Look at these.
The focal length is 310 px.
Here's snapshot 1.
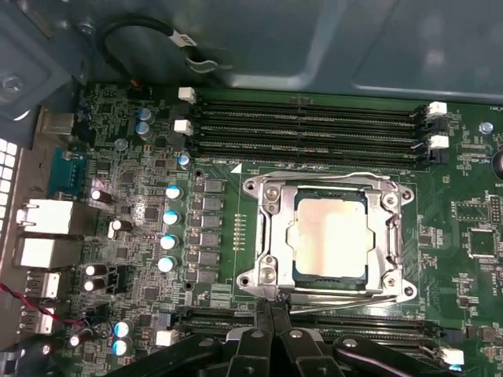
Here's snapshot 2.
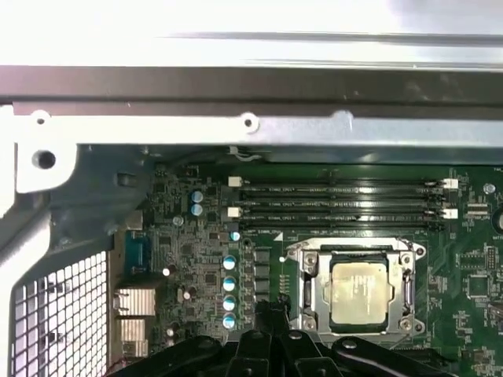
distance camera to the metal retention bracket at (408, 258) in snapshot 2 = 8.7 inches
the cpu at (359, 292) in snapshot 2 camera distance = 8.6 inches
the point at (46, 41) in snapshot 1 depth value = 5.1 inches
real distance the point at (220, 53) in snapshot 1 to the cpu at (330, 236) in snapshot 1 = 4.7 inches
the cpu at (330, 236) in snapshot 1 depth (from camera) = 7.0 inches
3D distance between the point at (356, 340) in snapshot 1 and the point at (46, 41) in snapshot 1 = 6.7 inches
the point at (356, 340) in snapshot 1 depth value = 4.2 inches
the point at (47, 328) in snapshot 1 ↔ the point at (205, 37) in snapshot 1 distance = 6.8 inches
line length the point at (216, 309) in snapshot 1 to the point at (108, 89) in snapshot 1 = 6.1 inches
